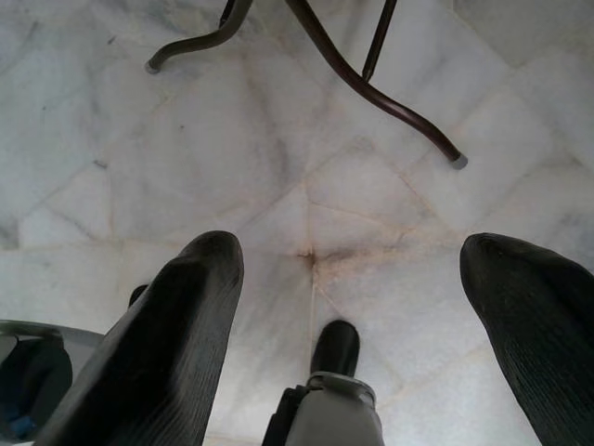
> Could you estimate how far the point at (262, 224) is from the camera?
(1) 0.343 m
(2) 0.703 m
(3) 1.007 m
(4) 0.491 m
(2) 0.703 m
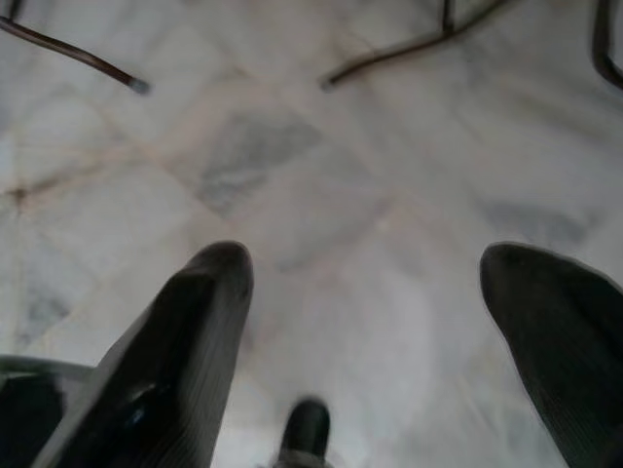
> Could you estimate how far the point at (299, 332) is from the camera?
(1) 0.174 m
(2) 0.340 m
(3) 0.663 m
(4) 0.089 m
(3) 0.663 m
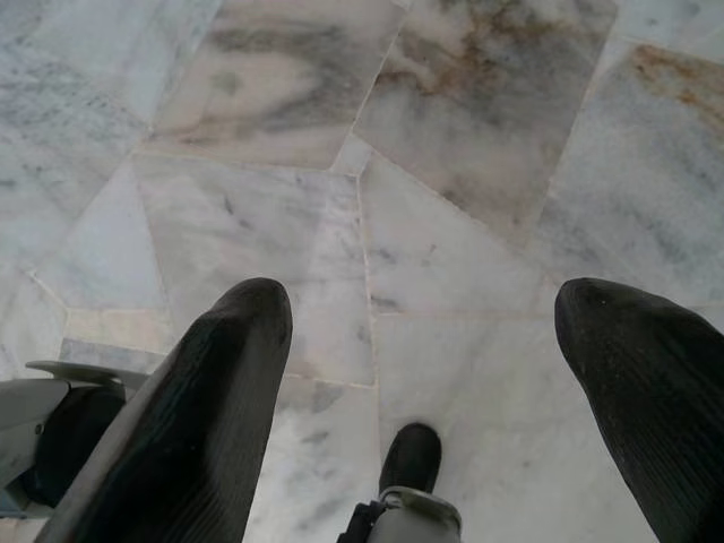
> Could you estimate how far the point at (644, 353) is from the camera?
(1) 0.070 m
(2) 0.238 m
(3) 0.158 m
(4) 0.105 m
(1) 0.070 m
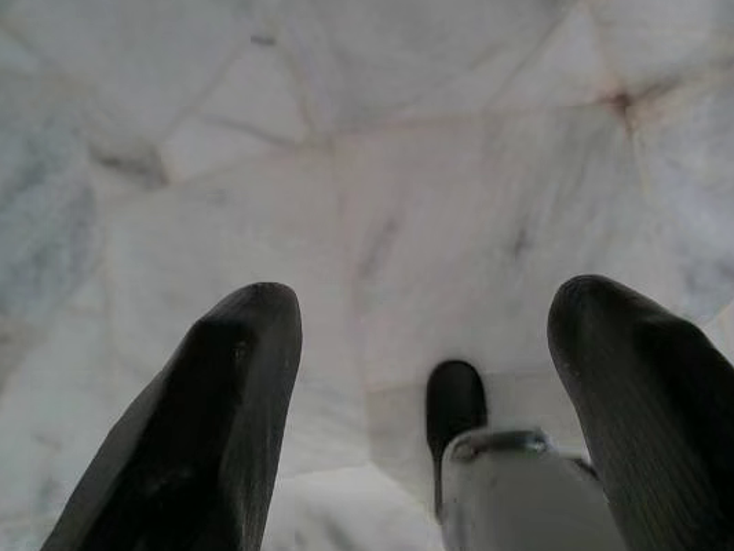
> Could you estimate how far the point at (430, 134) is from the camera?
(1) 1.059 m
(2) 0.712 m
(2) 0.712 m
